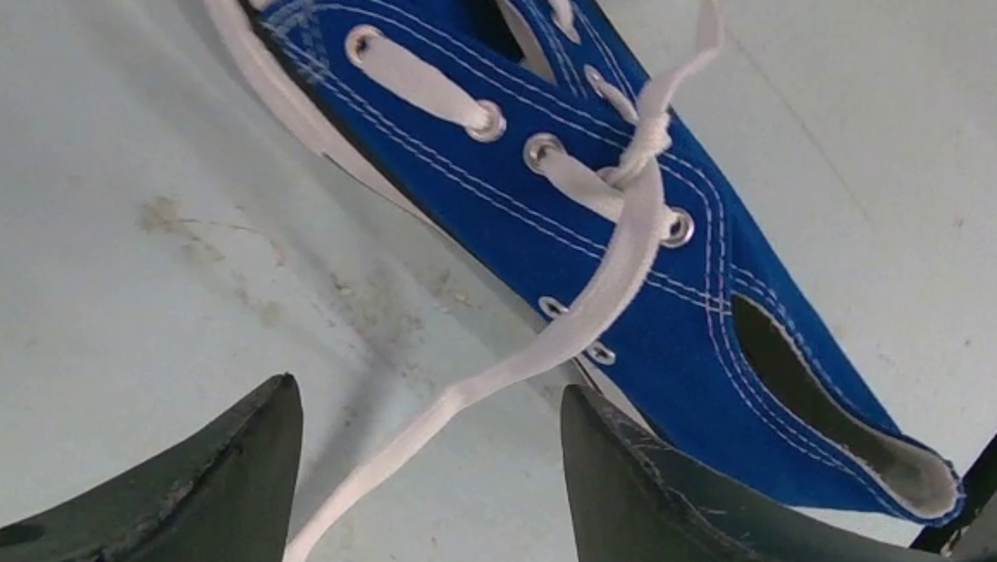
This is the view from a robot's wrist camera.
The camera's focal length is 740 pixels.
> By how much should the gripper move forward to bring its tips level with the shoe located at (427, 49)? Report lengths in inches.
Around 3.0 inches
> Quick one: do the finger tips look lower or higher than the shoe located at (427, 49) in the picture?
Lower
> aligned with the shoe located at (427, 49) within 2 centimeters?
No
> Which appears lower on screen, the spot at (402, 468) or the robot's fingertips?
The spot at (402, 468)
